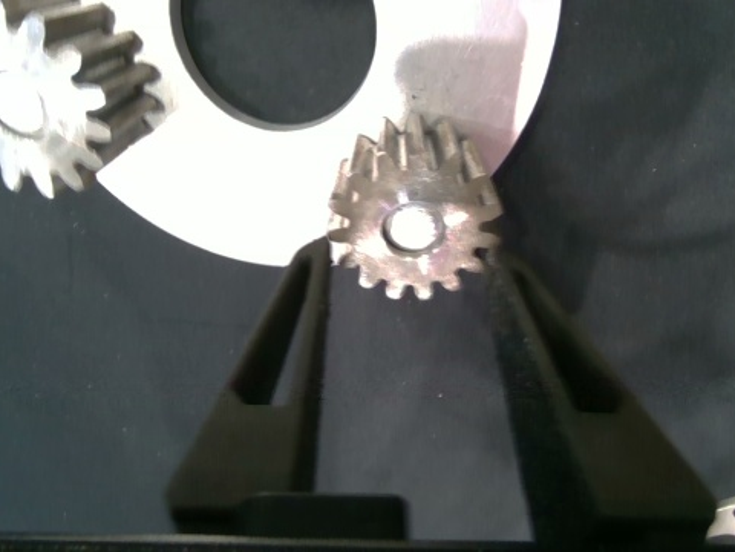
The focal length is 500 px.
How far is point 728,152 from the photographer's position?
0.467 ft

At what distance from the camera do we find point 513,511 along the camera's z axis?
24.0 cm

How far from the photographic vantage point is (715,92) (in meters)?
0.134

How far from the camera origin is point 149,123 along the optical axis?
0.133m

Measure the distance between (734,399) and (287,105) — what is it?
0.663 feet

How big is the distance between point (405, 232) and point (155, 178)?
7.8 centimetres

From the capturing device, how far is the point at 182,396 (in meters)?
0.204

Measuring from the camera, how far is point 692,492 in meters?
0.068

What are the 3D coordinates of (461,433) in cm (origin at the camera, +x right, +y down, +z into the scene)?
(4.0, 6.7, 21.1)

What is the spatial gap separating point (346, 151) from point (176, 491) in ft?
0.327

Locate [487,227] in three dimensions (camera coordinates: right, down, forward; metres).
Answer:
(0.029, -0.012, 0.121)

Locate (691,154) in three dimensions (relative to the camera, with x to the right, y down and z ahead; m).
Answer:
(0.094, -0.035, 0.143)

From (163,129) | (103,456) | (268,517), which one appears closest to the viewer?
(268,517)

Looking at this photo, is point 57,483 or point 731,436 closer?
point 731,436

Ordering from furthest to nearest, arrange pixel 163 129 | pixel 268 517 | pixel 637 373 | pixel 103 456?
pixel 103 456 → pixel 637 373 → pixel 163 129 → pixel 268 517

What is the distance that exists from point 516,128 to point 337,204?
0.182 feet

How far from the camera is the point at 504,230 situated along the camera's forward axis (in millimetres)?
158

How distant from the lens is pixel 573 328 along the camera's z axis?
9.5 cm

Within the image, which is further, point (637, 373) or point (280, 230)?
point (637, 373)

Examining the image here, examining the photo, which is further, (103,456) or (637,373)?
(103,456)

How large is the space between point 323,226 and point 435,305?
0.051 m

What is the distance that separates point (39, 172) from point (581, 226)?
14.9 centimetres

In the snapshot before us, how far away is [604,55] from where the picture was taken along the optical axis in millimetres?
129
